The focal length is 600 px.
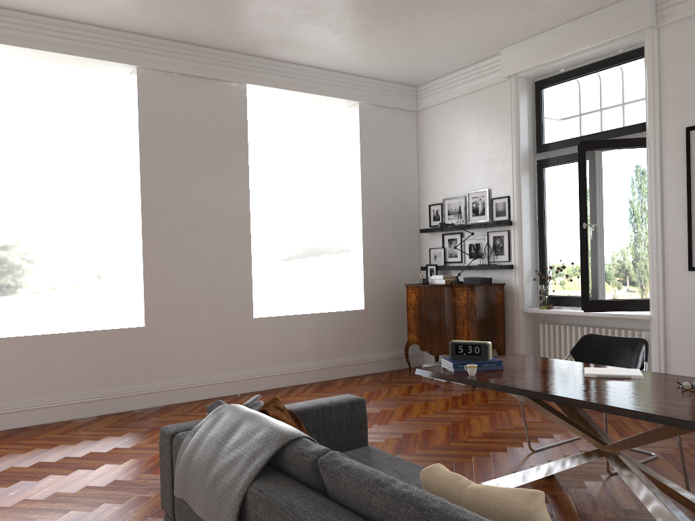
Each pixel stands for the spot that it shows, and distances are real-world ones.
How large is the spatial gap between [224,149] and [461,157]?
308cm

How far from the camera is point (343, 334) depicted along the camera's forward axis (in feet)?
25.9

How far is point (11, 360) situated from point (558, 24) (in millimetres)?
6532

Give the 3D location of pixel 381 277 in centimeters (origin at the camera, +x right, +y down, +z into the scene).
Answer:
(46, 6, 826)

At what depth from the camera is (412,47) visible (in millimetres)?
7004

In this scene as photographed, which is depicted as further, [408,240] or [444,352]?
[408,240]

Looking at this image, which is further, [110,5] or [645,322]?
[645,322]

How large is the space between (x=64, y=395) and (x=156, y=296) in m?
1.34

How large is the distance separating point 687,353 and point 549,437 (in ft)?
5.67

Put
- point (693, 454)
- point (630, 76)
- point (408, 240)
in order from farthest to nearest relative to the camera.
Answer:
point (408, 240) → point (630, 76) → point (693, 454)

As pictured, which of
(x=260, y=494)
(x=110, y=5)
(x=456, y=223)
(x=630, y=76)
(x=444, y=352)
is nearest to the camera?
(x=260, y=494)

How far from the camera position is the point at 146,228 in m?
6.47

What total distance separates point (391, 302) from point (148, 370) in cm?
339

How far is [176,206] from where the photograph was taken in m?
6.66

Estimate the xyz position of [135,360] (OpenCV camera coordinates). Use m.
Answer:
(-2.26, 0.93, 6.40)

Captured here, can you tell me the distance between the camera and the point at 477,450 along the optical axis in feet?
15.4

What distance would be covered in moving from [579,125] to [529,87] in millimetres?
844

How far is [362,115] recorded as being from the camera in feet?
26.6

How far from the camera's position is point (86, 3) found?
5.64 meters

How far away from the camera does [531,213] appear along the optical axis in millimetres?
7261

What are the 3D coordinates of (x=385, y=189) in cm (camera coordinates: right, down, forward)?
(52, -116, 831)

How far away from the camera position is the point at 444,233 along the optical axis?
27.0 ft
